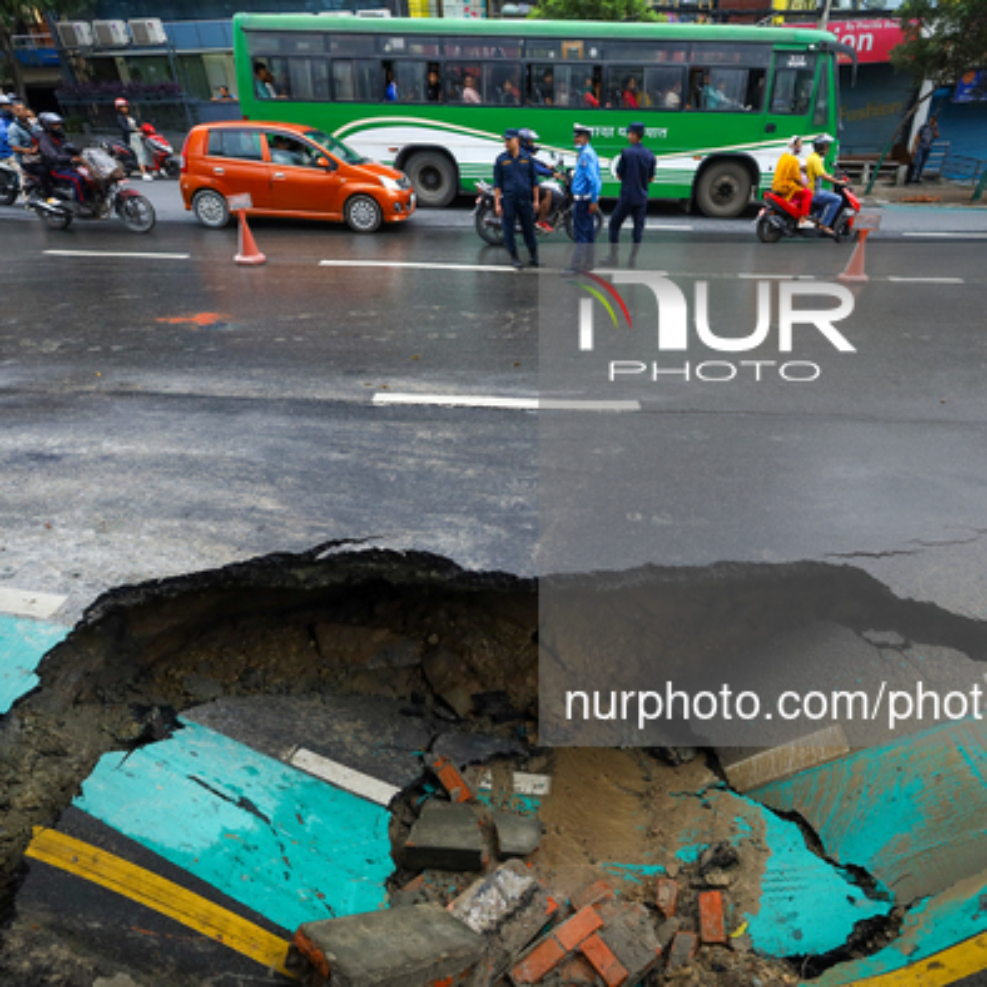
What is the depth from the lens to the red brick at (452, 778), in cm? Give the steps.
Edge pixels: (431, 753), (464, 802)
Real size parallel to the image plane ≈ 23.4 cm
Size in pixels = √((464 − 431)² + (802 − 753)²) = 59 px
Focal length ≈ 720 px
Distance = focal length × real size / size in pixels = 720 × 23.4 / 59 = 285.6 cm
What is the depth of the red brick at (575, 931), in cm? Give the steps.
Edge pixels: (559, 942), (598, 913)
Real size parallel to the image plane ≈ 16.0 cm
Size in pixels = √((598 − 559)² + (942 − 913)²) = 49 px
Distance = focal length × real size / size in pixels = 720 × 16.0 / 49 = 235.1 cm
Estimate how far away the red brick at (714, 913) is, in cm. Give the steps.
Edge pixels: (709, 890), (714, 943)
Real size parallel to the image plane ≈ 18.1 cm
Size in pixels = √((714 − 709)² + (943 − 890)²) = 53 px
Distance = focal length × real size / size in pixels = 720 × 18.1 / 53 = 245.9 cm
